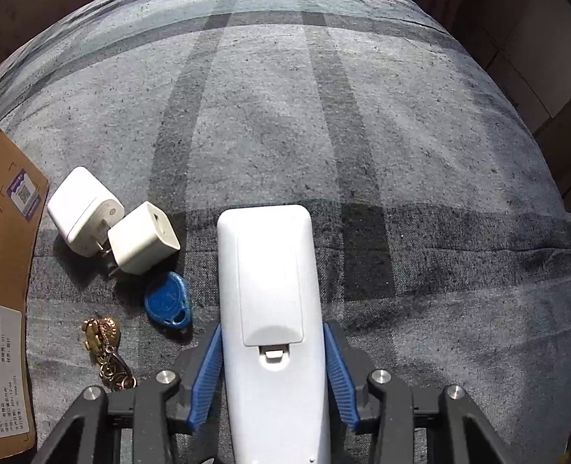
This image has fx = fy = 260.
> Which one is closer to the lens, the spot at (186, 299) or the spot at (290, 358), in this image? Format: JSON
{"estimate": "spot at (290, 358)"}
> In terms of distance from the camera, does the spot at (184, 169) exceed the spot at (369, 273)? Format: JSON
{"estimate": true}
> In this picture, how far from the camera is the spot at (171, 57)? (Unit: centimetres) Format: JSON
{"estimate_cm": 20.6}
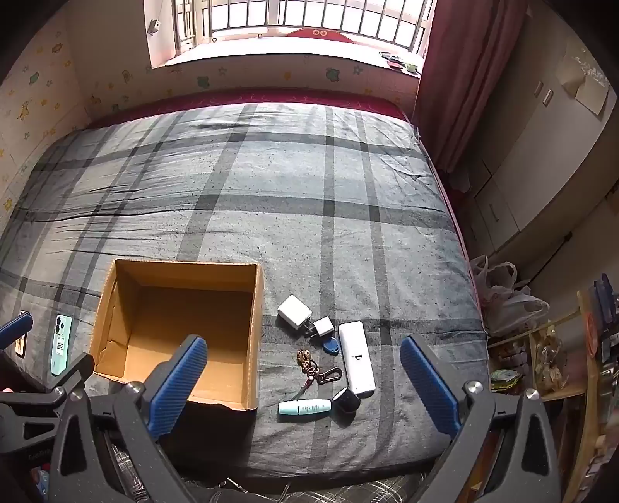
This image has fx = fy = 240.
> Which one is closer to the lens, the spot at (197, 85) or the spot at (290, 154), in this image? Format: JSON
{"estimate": "spot at (290, 154)"}
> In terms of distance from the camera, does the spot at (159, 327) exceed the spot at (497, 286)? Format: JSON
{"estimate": false}
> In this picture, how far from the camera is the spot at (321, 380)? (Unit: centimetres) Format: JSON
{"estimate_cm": 39.2}
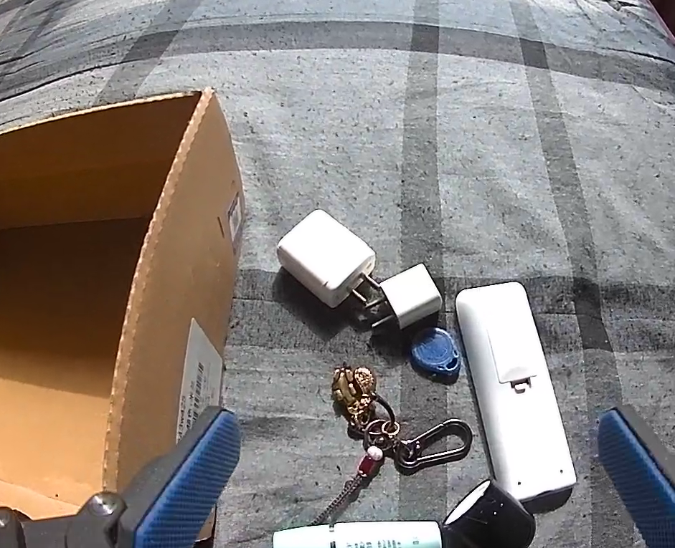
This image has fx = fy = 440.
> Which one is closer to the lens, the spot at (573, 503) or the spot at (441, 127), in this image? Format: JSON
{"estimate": "spot at (573, 503)"}
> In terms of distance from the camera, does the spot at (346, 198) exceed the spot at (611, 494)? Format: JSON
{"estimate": true}
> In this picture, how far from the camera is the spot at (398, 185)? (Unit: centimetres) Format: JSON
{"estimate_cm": 31.8}
